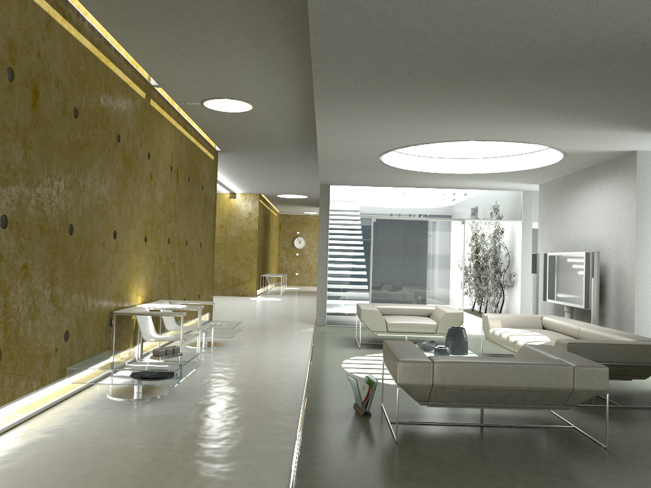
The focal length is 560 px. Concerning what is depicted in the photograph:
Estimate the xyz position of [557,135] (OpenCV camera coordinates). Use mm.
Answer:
(2560, -1194, 6212)

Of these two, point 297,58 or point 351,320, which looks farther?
point 351,320

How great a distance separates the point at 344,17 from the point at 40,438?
3368 mm

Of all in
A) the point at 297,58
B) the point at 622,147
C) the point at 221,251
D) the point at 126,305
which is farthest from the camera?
the point at 221,251

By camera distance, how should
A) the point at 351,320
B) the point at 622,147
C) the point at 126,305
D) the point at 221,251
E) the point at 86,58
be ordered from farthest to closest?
1. the point at 221,251
2. the point at 351,320
3. the point at 622,147
4. the point at 126,305
5. the point at 86,58

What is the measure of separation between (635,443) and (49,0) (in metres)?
5.46

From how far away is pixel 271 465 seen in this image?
11.2ft

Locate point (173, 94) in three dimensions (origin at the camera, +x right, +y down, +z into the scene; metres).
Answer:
(-1.94, -1.90, 7.19)

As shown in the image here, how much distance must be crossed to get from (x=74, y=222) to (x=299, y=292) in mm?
16258

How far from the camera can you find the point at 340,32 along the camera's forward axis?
356 cm

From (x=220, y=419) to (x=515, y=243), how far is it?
8298 mm

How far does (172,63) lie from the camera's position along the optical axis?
6019 millimetres

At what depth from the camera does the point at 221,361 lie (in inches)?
265

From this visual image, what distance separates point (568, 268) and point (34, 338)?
6.95 m

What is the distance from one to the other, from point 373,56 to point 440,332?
4.96 metres

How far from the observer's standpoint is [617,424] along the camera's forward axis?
14.9ft

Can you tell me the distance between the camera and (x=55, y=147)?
14.7 feet

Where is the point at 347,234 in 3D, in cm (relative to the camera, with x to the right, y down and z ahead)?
(42, -18, 1082)

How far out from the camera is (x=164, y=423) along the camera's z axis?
4212 millimetres

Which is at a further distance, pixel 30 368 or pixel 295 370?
pixel 295 370

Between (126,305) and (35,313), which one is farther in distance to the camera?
(126,305)

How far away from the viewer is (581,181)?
8.35 m

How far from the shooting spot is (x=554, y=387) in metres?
3.91
